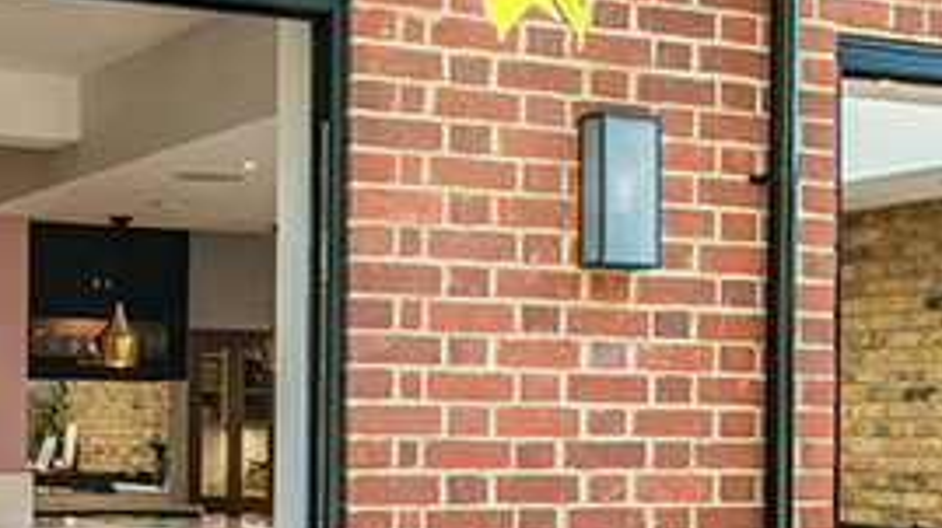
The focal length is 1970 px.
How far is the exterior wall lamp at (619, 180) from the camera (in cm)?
445.7
